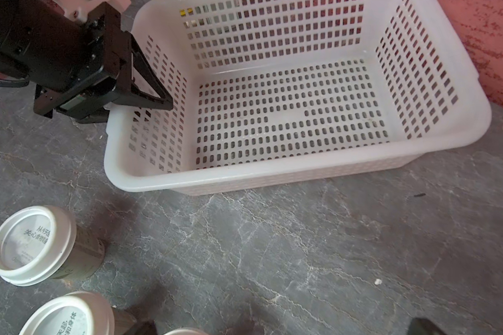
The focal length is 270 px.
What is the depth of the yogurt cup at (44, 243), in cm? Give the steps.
Physical size ≈ 6.6 cm
Endpoints: (40, 205), (49, 278)
Apparent size = √((49 - 40)² + (278 - 205)²) = 74 px
Distance from the camera = focal length × physical size / apparent size = 270 × 6.6 / 74 = 24.1 cm
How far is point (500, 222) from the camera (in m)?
0.291
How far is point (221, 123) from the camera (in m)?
0.377
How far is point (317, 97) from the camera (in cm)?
37.9
